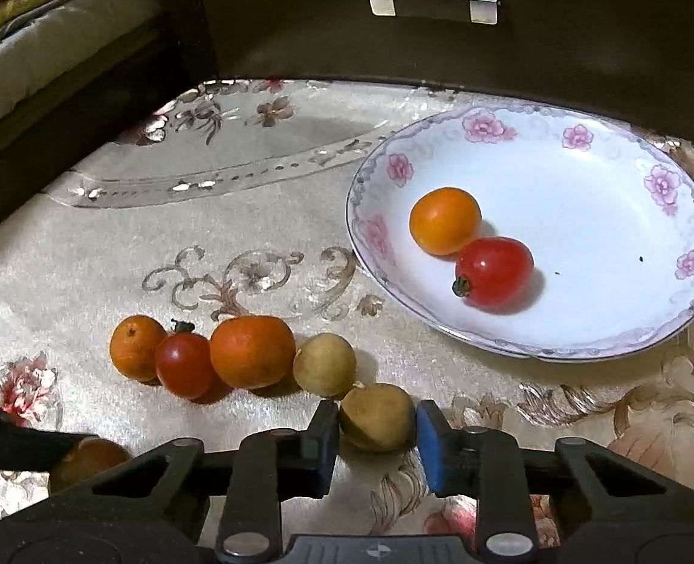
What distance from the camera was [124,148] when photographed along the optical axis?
340 millimetres

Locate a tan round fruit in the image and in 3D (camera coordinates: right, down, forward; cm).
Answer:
[378, 414], at (0.9, 4.0, 12.9)

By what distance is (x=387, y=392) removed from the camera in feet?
0.442

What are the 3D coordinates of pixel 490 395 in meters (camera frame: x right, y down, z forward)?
(0.055, 0.043, 0.161)

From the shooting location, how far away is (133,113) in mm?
381

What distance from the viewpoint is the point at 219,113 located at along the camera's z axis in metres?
0.354

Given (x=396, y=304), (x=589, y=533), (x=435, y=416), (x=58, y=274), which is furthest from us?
(x=58, y=274)

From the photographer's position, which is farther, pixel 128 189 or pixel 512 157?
pixel 128 189

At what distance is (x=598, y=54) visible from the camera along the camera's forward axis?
22.7 centimetres

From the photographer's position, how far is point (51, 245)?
0.888 ft

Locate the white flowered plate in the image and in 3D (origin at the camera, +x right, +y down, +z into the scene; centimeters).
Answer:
(651,241), at (14.8, -2.2, 18.1)

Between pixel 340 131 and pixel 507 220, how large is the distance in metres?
0.146

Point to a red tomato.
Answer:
[494, 274]

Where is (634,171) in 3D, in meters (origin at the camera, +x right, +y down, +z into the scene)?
(0.155, -0.063, 0.203)

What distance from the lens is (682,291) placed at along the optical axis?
14.5 cm

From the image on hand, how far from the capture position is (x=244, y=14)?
32.8 centimetres

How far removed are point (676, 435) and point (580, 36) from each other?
238 millimetres

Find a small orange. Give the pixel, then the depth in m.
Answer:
(136, 348), 0.180 m

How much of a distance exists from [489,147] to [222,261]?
165 millimetres

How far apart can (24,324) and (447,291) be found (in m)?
0.248

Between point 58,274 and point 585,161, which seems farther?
point 58,274
